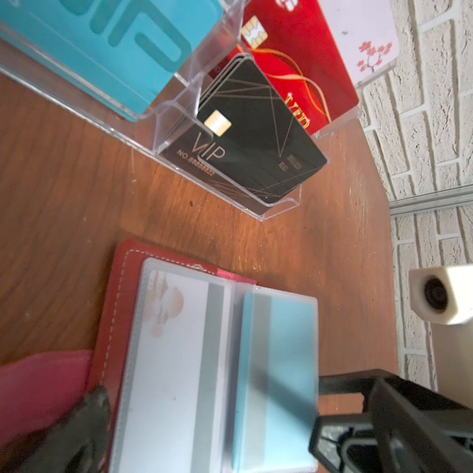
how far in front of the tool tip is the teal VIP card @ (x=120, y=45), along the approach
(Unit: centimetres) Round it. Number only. 5
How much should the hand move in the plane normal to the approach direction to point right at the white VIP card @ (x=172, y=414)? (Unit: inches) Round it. left by 1 / down by 1
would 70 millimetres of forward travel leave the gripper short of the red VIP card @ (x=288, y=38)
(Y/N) Y.
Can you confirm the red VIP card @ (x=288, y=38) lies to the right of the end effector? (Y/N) Y.
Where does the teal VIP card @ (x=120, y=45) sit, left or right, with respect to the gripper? left
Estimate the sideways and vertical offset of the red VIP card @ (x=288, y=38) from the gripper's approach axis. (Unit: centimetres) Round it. right by 2 / up by 11
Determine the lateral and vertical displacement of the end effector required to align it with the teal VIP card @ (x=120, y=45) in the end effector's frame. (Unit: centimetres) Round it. left by 4 / up by 11
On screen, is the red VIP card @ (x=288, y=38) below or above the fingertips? Above.
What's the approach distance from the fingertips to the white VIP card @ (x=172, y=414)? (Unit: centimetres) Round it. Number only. 1
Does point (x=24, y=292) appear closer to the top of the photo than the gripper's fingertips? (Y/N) Y.
